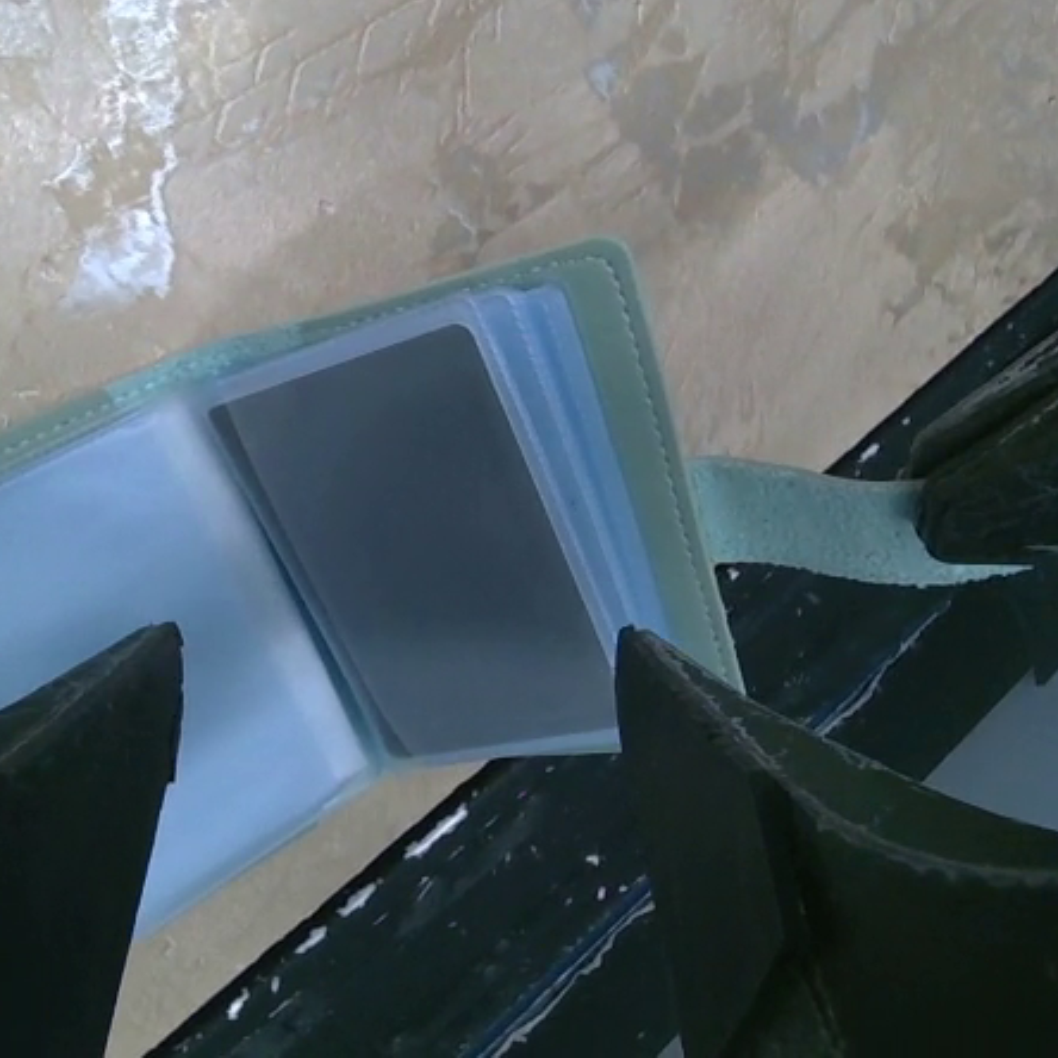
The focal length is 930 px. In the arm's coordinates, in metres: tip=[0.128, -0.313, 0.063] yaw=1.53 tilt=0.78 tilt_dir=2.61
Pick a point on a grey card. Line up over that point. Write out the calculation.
Grey card: pixel (380, 463)
Spot straight below the gripper: (325, 592)
Offset right in the image ≈ 0.005 m
Offset up in the image ≈ 0.027 m
Image right, in the arm's axes = (cos(yaw), sin(yaw)) = (cos(1.53), sin(1.53)) = (0.041, 0.999)
Image up, in the arm's axes = (-sin(yaw), cos(yaw)) = (-0.999, 0.041)
Move = offset right × image right + offset up × image up = 0.005 × (0.041, 0.999) + 0.027 × (-0.999, 0.041) = (-0.027, 0.006) m
Target = tip + move = (0.128, -0.313) + (-0.027, 0.006) = (0.101, -0.307) m
Distance to move = √((-0.027)² + 0.006²) = 0.028 m
Lined up to begin with (within 0.02 m)? 0.028 ≥ 0.02, so no
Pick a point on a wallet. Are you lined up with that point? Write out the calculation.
Wallet: pixel (401, 511)
Spot straight below the gripper: (325, 592)
Offset right in the image ≈ 0.009 m
Offset up in the image ≈ 0.018 m
Image right, in the arm's axes = (cos(yaw), sin(yaw)) = (cos(1.53), sin(1.53)) = (0.041, 0.999)
Image up, in the arm's axes = (-sin(yaw), cos(yaw)) = (-0.999, 0.041)
Move = offset right × image right + offset up × image up = 0.009 × (0.041, 0.999) + 0.018 × (-0.999, 0.041) = (-0.018, 0.010) m
Target = tip + move = (0.128, -0.313) + (-0.018, 0.010) = (0.110, -0.303) m
Distance to move = √((-0.018)² + 0.010²) = 0.021 m
Lined up (within 0.02 m)? 0.021 ≥ 0.02, so no
